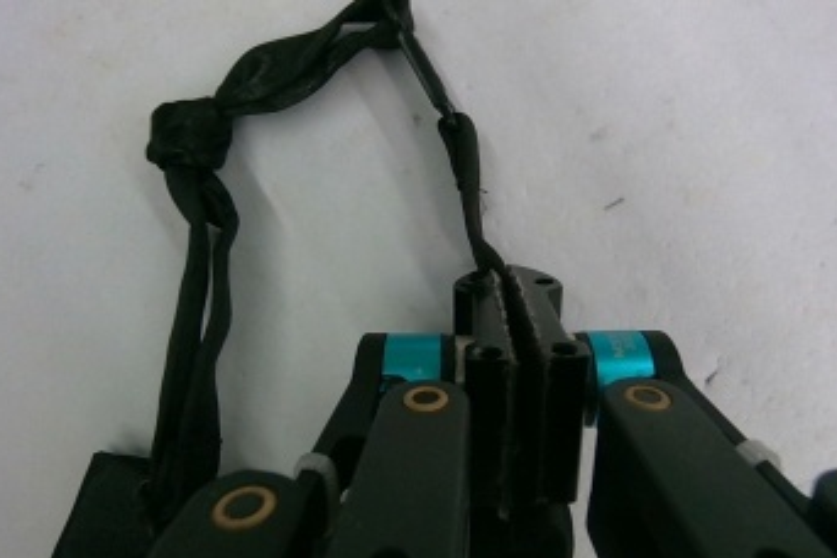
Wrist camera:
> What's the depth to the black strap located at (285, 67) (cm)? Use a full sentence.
The black strap located at (285, 67) is at a depth of 11.2 cm.
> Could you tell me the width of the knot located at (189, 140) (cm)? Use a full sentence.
Side to side, the width of the knot located at (189, 140) is about 1.6 cm.
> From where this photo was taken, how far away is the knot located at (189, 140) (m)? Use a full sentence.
The camera is separated from the knot located at (189, 140) by 0.110 m.
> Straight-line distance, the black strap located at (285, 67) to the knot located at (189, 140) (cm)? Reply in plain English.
Straight-line distance, the black strap located at (285, 67) to the knot located at (189, 140): 2.5 cm.
